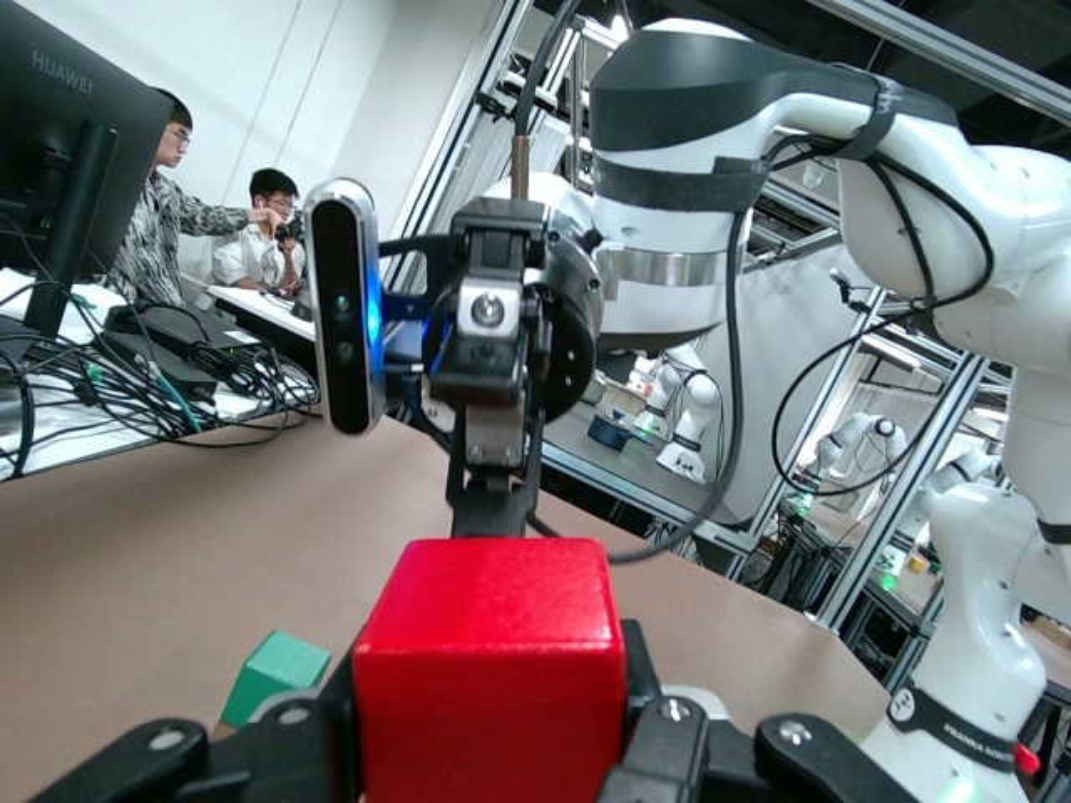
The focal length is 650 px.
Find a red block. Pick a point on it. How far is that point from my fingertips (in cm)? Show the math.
Where the fingertips would meet: pixel (500, 653), depth ≈ 16.4 cm
Red block: pixel (489, 651), depth ≈ 11.6 cm
Forward = object depth - fingertip depth = 11.6 - 16.4 = -4.8 cm
Right of the fingertips ≈ 0.1 cm
Down from the fingertips ≈ -1.9 cm
Straight-line distance = √(forward² + right² + down²) = √((-4.8)² + 0.1² + (-1.9)²) = 5.2 cm
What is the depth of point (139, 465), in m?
0.772
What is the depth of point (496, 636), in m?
0.120
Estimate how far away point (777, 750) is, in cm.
10.2
